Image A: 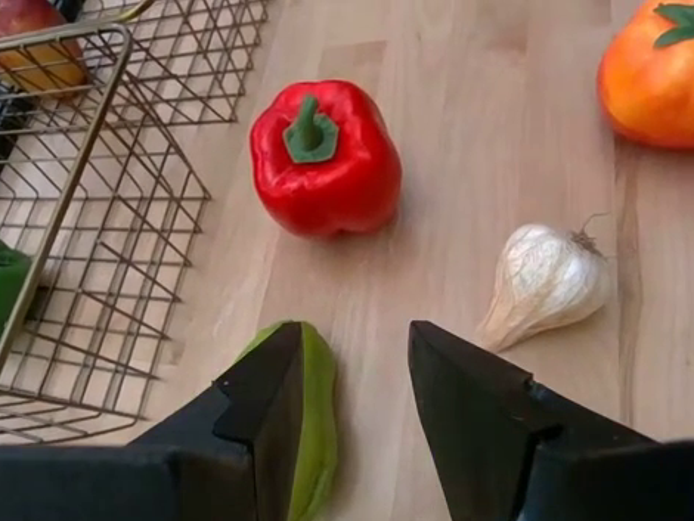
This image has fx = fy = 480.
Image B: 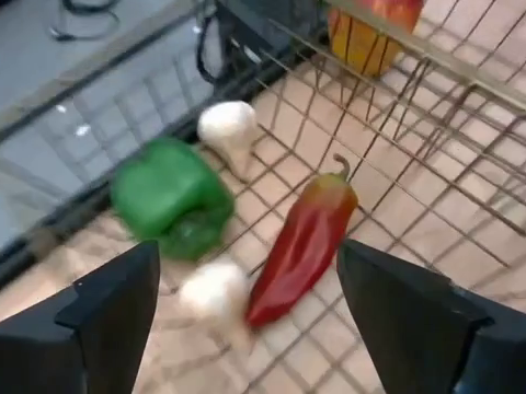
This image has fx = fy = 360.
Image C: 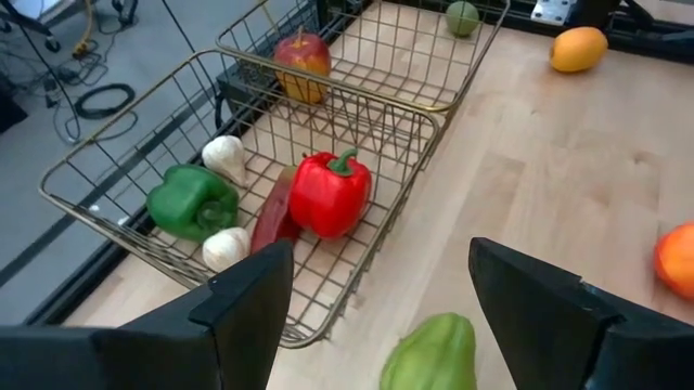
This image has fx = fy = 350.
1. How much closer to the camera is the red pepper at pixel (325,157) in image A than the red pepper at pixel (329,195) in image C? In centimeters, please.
9 centimetres
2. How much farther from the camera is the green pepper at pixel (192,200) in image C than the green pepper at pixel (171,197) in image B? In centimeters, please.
11 centimetres
